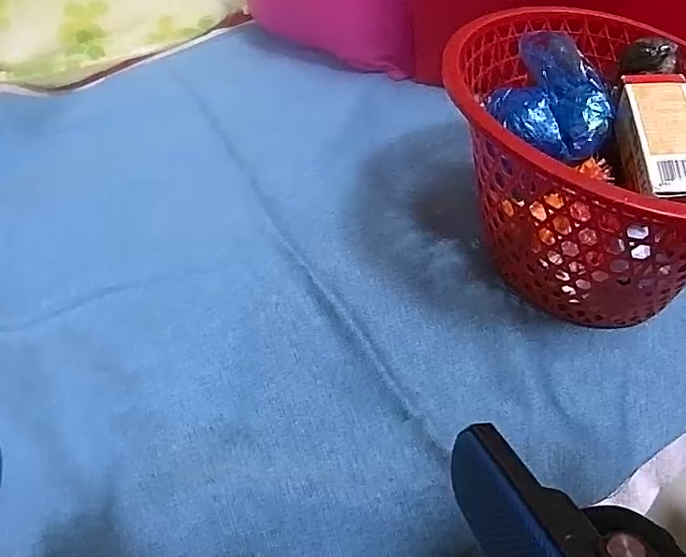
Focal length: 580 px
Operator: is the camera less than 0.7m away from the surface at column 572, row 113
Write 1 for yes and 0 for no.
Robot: 1
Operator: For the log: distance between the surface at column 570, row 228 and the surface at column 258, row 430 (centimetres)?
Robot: Approx. 21.9cm
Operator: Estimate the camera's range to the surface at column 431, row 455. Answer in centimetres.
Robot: Approx. 31.5cm
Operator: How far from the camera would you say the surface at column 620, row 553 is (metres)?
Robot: Approx. 0.078m
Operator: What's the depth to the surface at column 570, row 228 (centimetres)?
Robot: Approx. 30.9cm
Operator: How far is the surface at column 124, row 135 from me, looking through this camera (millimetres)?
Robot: Approx. 621mm
